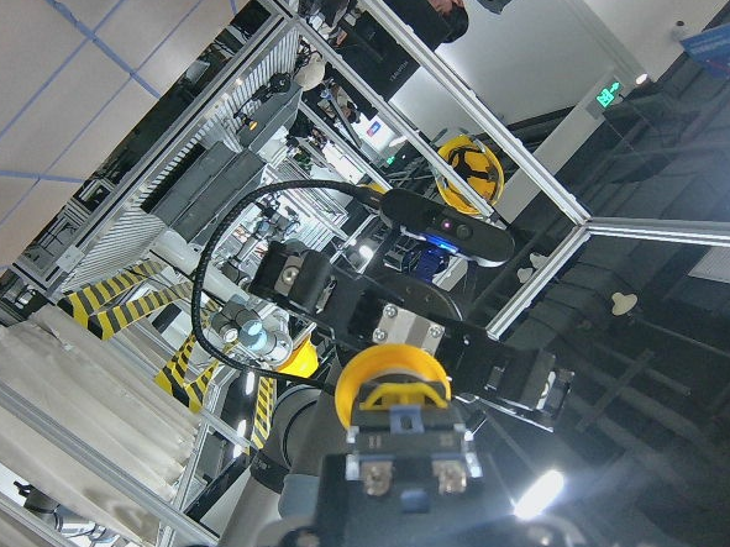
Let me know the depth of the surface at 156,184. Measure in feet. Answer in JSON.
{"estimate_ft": 6.3}

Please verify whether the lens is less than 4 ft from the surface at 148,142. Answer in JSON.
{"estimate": false}

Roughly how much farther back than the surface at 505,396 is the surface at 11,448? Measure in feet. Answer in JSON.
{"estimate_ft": 6.3}

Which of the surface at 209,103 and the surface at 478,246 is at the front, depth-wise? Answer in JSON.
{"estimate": "surface at 478,246"}

